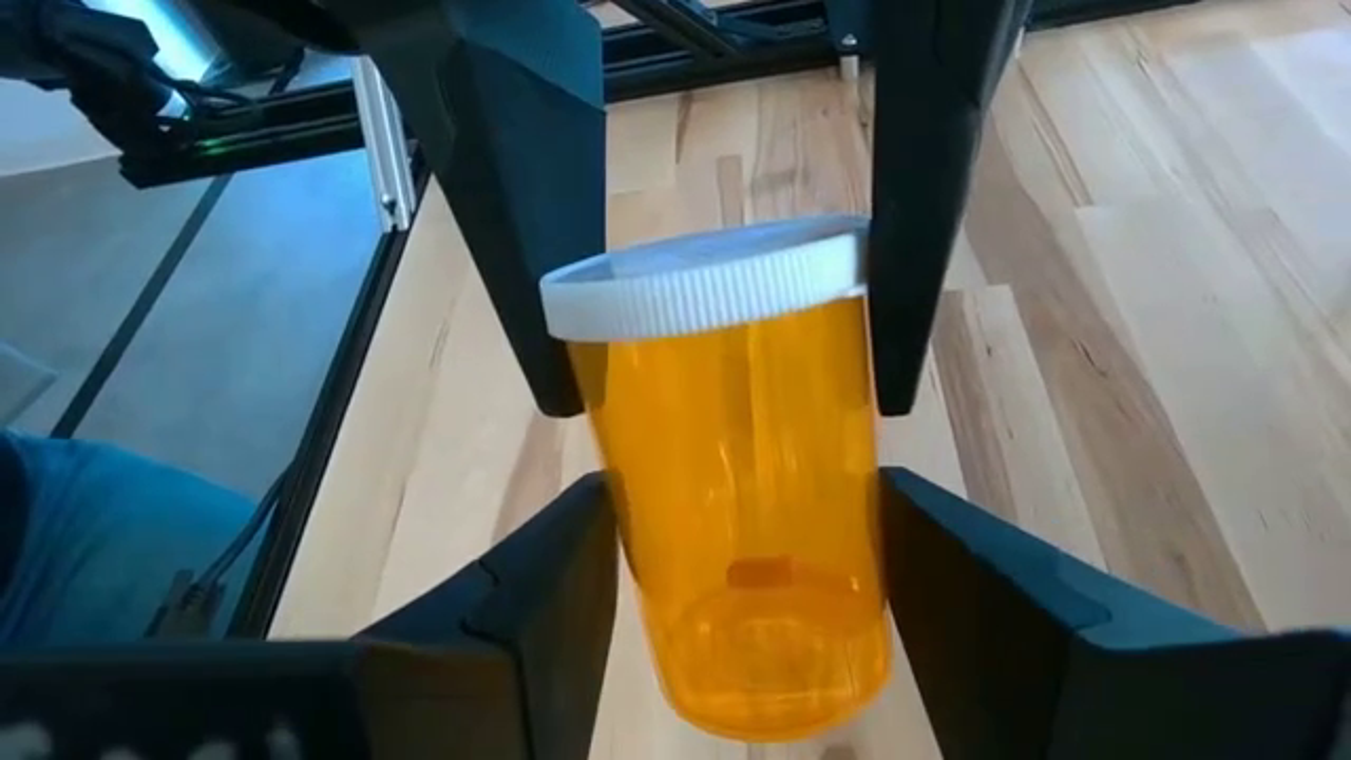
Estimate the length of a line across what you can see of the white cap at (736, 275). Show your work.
Real size ≈ 3.9 cm
Endpoints: (545, 308), (862, 255)
Size in pixels = √((862 - 545)² + (308 - 255)²) = 321 px
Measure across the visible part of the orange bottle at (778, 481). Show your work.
Real size ≈ 3.6 cm
Endpoints: (616, 506), (875, 467)
Size in pixels = √((875 - 616)² + (506 - 467)²) = 262 px
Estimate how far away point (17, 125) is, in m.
2.196
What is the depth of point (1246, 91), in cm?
38.2
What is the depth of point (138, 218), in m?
2.030
